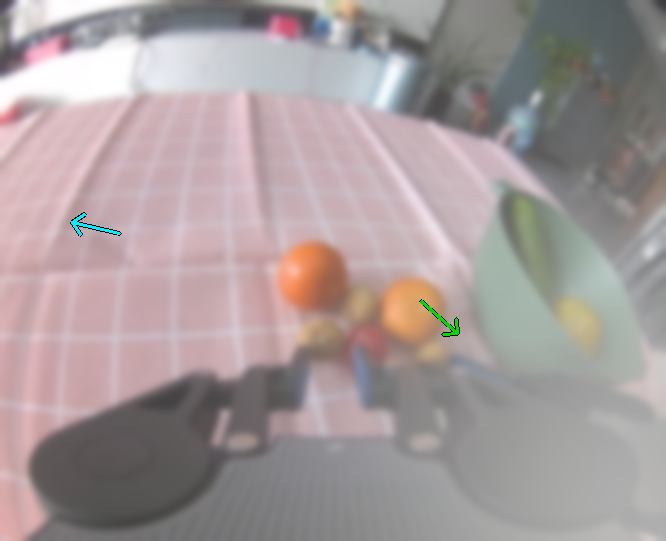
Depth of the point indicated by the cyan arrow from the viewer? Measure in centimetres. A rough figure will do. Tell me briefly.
18 cm.
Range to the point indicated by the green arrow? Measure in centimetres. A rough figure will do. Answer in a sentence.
It's about 22 cm away.
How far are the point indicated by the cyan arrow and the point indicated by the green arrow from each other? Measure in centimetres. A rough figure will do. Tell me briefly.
~32 cm
